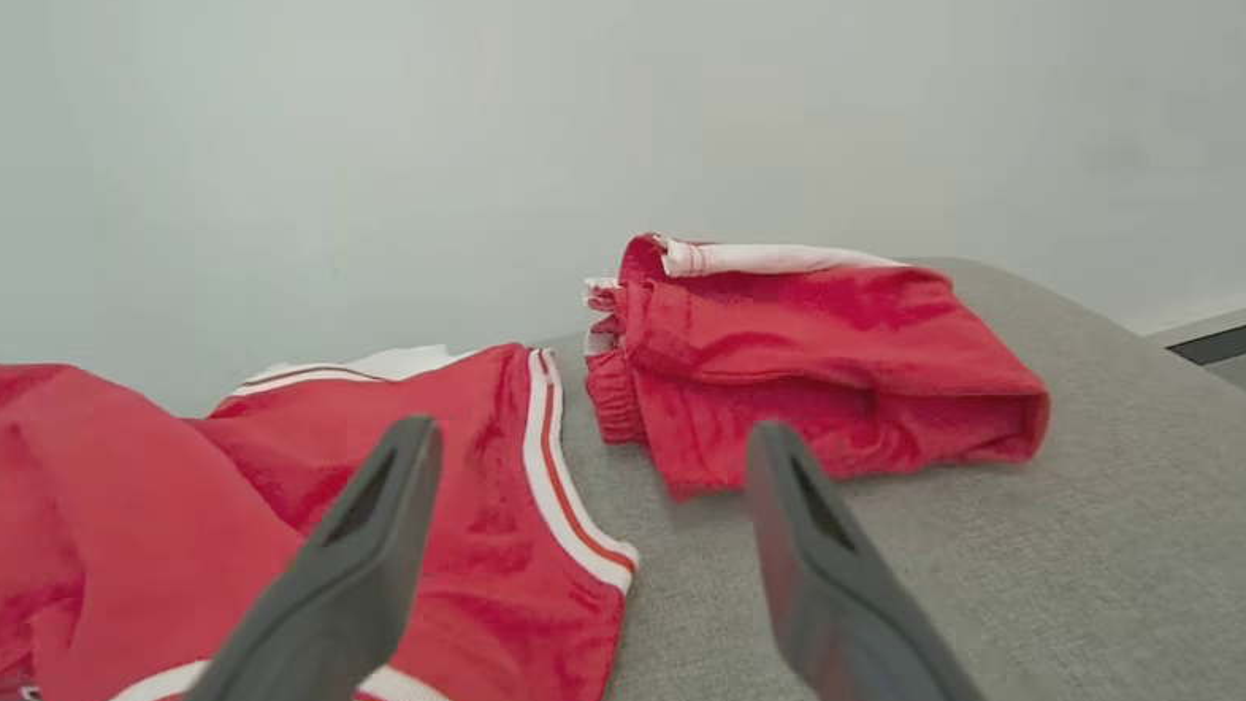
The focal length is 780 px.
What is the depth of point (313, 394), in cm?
39.0
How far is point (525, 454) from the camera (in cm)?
31.4
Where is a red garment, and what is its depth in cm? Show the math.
Location: (844, 349)
Opposite edges: (589, 363), (1037, 378)
Apparent span = sqrt((1037 - 589)^2 + (378 - 363)^2) = 448 px
Physical span ≈ 15.9 cm
Distance from the camera = focal length * physical span / apparent span = 780 * 15.9 / 448 = 27.7 cm
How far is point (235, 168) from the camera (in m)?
0.609
